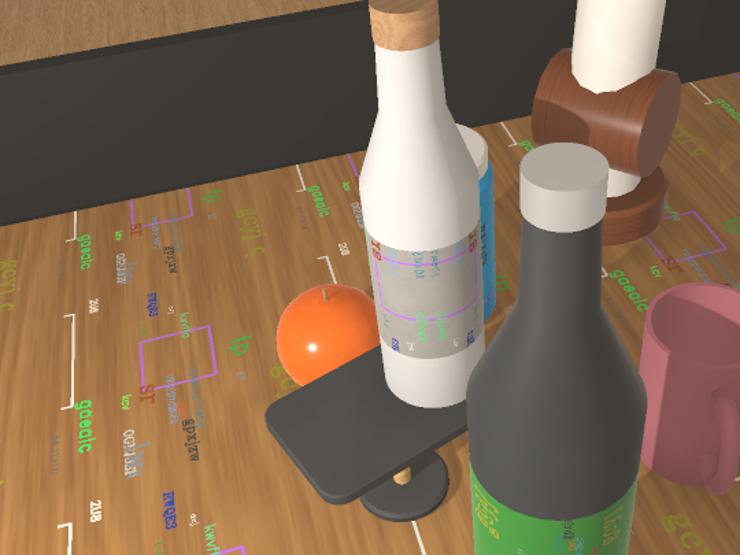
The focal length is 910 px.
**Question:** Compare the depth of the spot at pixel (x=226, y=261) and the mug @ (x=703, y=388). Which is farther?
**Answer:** the spot at pixel (x=226, y=261)

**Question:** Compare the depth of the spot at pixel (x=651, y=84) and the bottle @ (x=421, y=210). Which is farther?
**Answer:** the spot at pixel (x=651, y=84)

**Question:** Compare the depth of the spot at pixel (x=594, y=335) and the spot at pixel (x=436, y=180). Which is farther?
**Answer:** the spot at pixel (x=436, y=180)

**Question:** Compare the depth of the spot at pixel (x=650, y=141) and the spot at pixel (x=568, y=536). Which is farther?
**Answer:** the spot at pixel (x=650, y=141)

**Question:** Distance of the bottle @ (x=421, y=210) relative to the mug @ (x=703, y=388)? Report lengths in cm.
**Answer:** 20.0cm

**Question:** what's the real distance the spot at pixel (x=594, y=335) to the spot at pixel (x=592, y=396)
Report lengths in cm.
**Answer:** 2.5cm

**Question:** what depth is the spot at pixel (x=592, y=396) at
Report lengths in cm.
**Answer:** 34.6cm

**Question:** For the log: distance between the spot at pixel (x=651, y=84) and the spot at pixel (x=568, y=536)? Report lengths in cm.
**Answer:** 39.9cm

